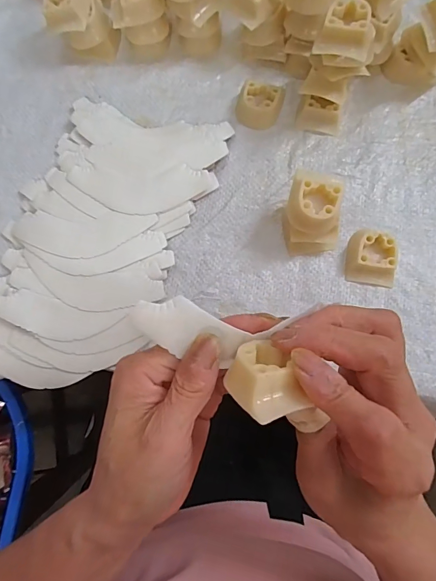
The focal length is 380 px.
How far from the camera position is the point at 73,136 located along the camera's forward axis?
0.331 metres

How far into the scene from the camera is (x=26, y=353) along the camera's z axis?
296 millimetres

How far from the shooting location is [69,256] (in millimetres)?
301

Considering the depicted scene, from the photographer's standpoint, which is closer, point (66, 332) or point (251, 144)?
point (66, 332)

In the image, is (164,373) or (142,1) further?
(142,1)

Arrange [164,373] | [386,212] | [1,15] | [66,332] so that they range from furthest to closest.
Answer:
[1,15], [386,212], [66,332], [164,373]

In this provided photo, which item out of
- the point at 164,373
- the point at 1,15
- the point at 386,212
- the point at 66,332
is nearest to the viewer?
the point at 164,373

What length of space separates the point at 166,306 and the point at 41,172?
0.224m

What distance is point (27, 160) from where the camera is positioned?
1.075ft

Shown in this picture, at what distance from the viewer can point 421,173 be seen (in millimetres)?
330

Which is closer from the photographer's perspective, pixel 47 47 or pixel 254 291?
pixel 254 291

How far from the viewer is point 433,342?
0.304 meters

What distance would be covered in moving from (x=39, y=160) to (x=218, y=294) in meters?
0.196

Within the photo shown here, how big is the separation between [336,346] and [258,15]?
0.291 m

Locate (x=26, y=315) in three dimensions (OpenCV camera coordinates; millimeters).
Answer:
(-149, 19, 294)

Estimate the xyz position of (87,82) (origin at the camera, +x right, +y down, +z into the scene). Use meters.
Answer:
(-0.120, -0.192, 0.345)

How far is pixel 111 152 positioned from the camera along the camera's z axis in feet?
1.059

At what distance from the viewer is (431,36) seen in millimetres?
297

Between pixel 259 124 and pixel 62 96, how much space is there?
0.181m

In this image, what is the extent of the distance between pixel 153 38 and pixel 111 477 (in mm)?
355

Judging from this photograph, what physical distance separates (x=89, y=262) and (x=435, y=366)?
28.2 centimetres

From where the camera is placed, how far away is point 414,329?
30.5 centimetres

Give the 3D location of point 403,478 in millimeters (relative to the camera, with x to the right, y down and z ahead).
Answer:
(72, 73, 153)
